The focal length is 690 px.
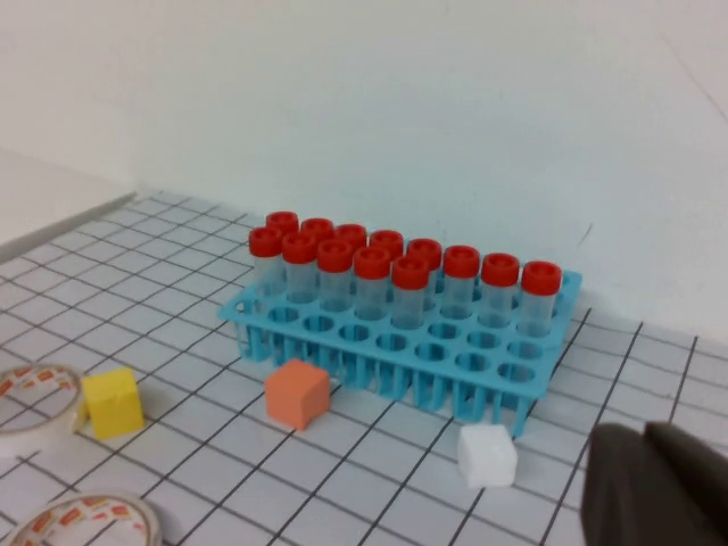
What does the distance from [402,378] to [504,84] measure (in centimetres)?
27.1

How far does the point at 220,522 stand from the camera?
0.414m

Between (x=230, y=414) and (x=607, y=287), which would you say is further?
(x=607, y=287)

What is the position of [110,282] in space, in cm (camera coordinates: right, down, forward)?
(-23.0, 0.2, 65.1)

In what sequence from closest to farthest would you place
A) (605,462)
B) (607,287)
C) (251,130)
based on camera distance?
(605,462)
(607,287)
(251,130)

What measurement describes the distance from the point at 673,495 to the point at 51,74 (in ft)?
3.230

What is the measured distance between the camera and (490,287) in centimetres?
49.0

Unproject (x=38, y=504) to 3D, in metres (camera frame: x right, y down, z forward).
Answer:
(-0.194, 0.137, 0.424)

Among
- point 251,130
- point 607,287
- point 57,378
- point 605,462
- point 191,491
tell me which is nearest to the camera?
point 605,462

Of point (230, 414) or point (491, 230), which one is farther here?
point (491, 230)

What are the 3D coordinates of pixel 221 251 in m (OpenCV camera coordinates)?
(-0.137, -0.030, 0.706)

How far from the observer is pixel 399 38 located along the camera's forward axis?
0.622 metres

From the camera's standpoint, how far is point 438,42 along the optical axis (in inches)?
23.77

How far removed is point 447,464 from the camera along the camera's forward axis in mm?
458

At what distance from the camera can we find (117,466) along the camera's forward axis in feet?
1.480

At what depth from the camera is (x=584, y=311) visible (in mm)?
621

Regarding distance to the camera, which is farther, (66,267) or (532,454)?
(66,267)

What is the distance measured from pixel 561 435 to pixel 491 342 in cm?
7.9

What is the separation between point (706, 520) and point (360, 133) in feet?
2.073

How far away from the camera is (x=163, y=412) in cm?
49.8

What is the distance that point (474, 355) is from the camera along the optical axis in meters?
0.486

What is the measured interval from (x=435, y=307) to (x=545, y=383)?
98 millimetres

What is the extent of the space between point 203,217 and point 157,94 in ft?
0.562
